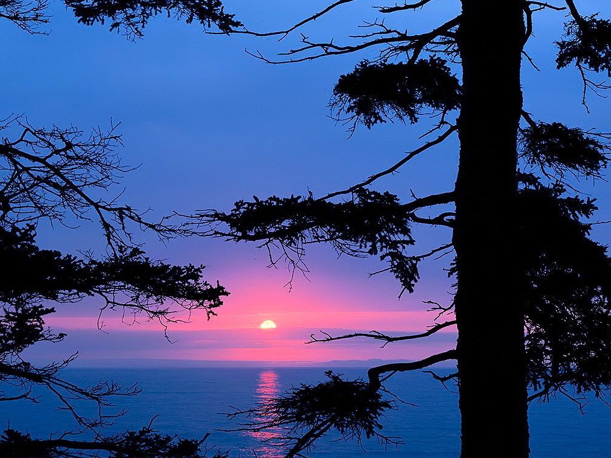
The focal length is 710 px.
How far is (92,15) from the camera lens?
27.2ft

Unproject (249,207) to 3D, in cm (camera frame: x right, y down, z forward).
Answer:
(-59, -23, 736)

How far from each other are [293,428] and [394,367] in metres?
1.21

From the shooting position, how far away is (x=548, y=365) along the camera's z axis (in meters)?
8.02

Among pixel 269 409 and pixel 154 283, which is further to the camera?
pixel 154 283

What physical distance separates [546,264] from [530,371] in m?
1.30

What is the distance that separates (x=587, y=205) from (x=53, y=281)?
240 inches

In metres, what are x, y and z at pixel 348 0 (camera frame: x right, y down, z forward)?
(0.43, -2.32, 7.12)

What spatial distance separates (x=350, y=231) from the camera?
7.29m

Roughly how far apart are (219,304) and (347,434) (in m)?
2.30

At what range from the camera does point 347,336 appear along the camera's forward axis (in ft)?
23.7

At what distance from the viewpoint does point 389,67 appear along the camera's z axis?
7.77 metres

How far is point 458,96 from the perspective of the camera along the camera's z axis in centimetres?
842

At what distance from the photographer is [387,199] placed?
7314 mm

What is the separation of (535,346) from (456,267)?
148 centimetres

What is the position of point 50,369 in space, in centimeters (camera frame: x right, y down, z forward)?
(-302, 167, 829)

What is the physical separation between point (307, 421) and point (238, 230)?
2.03 metres

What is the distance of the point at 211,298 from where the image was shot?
880 centimetres

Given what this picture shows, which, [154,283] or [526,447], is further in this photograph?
[154,283]

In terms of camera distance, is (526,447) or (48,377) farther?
(48,377)

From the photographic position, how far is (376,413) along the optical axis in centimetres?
700
